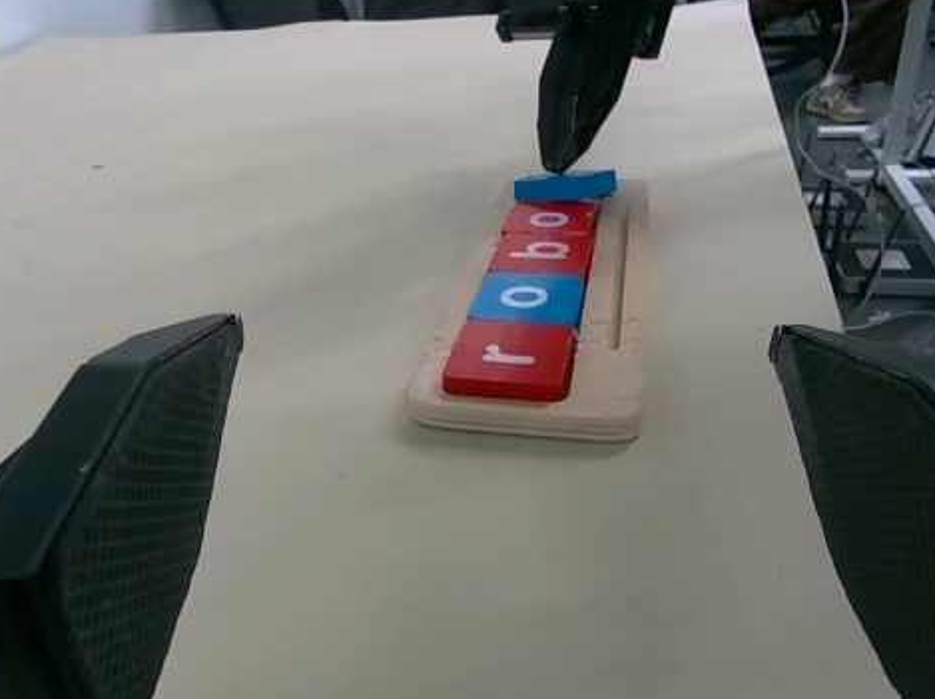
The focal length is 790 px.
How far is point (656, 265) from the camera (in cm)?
27.1
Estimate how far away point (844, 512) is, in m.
0.085
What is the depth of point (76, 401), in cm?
7.0
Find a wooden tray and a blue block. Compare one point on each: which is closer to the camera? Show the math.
Wooden tray: at (603, 411), depth ≈ 19.0 cm
Blue block: at (511, 297), depth ≈ 23.8 cm
Compare the depths: 19.0 < 23.8
Answer: wooden tray
